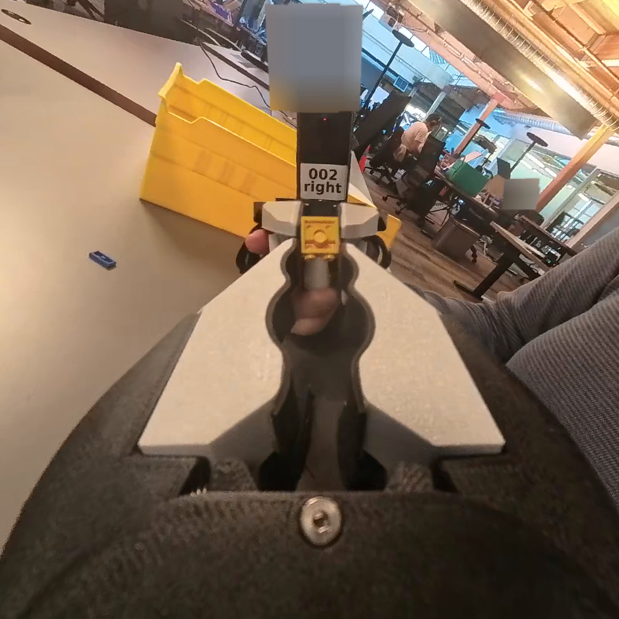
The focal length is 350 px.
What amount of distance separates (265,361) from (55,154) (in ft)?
1.22

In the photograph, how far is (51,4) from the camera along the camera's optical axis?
2.79 metres

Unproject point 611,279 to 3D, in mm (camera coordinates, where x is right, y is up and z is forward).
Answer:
(272, 28, 302)

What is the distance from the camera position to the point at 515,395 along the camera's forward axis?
0.07 metres

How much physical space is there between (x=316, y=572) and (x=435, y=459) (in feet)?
0.09

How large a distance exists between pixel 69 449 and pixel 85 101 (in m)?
0.55

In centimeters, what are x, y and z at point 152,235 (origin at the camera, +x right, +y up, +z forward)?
(-13.7, 6.8, 31.6)

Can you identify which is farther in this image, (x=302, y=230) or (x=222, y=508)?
(x=302, y=230)

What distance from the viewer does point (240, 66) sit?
147.8 cm

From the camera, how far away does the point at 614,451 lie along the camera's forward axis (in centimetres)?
21.6

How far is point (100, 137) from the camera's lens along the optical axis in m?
0.40

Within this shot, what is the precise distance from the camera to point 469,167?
3.95 m

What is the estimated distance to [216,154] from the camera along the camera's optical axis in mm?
323

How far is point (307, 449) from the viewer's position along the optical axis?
0.768 ft

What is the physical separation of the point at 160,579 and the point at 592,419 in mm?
281

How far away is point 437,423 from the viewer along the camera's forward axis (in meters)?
0.07

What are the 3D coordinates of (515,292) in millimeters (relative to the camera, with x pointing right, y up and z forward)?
(248, 22, 408)

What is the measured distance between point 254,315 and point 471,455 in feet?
0.20
